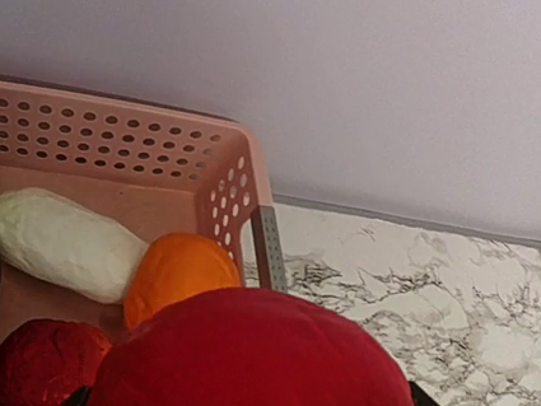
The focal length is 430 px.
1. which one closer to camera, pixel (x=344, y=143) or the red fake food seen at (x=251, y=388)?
The red fake food seen at (x=251, y=388).
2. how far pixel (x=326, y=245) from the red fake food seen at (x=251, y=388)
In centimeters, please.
33.7 centimeters.
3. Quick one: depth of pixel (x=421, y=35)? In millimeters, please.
270 millimeters.
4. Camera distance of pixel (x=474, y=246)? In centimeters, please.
51.5 centimeters.
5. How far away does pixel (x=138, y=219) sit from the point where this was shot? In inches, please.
12.3 inches.
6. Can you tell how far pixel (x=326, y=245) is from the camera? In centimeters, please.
39.6 centimeters.
